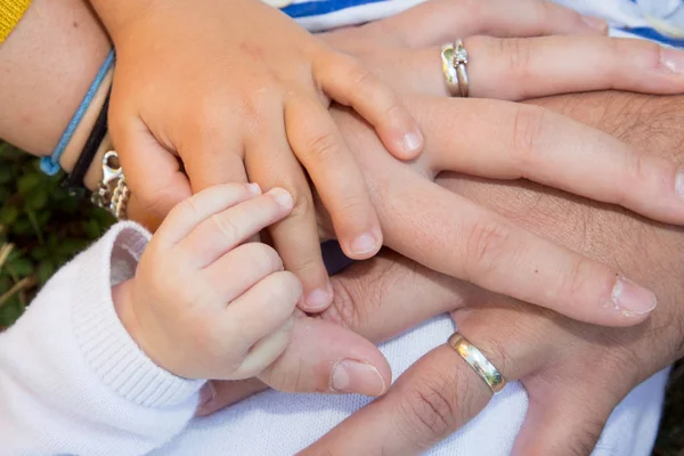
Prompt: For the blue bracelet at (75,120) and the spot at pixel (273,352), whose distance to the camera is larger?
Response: the blue bracelet at (75,120)

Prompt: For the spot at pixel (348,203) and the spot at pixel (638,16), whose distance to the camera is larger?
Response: the spot at pixel (638,16)

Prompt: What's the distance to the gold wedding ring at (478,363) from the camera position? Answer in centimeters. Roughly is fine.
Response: 29cm

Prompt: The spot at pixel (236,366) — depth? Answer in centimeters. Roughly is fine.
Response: 27cm

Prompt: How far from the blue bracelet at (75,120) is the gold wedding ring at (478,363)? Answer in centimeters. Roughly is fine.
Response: 15cm

